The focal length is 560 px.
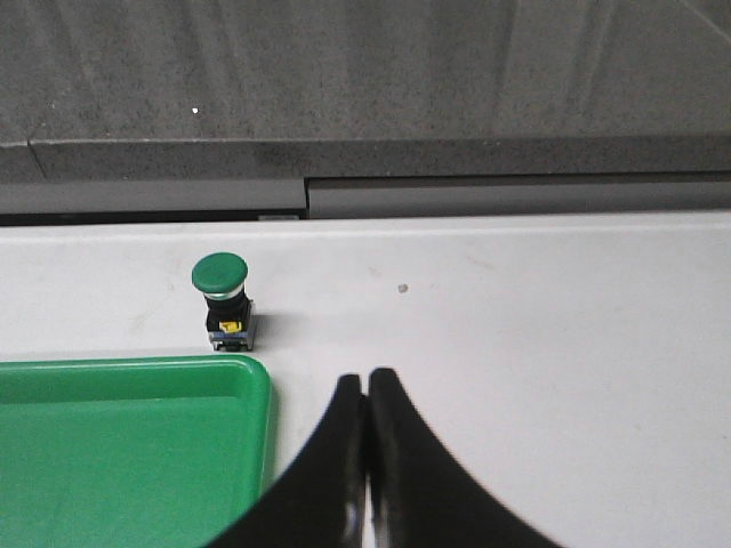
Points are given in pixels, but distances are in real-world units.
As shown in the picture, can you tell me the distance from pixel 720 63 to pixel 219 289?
1.812 ft

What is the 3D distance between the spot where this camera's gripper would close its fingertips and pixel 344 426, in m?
0.03

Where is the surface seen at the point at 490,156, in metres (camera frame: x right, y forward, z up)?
(0.112, 0.492, 0.091)

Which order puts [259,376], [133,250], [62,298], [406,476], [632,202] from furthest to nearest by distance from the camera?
[632,202]
[133,250]
[62,298]
[259,376]
[406,476]

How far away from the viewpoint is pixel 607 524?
1.139 feet

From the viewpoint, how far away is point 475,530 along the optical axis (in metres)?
0.06

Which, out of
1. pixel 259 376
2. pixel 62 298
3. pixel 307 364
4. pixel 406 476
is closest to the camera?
pixel 406 476

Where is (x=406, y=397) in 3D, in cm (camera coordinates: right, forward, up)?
(0.8, 9.8, -2.4)

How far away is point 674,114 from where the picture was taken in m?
0.51

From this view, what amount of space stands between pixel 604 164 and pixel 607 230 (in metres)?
0.07

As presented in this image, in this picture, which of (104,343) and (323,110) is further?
(323,110)

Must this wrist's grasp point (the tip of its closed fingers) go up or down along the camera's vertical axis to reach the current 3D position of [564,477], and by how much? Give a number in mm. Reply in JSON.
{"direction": "down", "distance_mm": 109}

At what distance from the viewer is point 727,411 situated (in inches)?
15.98

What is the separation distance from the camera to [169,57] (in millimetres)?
582

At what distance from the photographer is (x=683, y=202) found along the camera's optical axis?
0.55 metres

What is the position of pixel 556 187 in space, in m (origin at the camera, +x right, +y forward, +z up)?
(0.184, 0.535, 0.069)

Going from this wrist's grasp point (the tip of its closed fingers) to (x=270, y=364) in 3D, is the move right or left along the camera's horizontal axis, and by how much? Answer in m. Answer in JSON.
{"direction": "left", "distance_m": 0.073}

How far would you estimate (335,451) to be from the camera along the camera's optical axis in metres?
0.08

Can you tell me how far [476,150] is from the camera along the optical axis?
48.7 centimetres

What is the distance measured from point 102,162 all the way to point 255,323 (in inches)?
7.67

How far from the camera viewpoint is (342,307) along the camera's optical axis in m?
0.47

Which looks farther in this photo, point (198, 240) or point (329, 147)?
point (198, 240)

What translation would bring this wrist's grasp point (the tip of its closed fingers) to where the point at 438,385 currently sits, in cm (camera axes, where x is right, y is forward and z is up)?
(5.3, 30.0, -6.0)

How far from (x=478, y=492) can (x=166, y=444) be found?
0.35 metres

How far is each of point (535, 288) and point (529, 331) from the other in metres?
0.05

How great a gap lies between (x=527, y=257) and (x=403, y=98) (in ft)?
0.61

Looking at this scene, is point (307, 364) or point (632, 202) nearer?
point (307, 364)
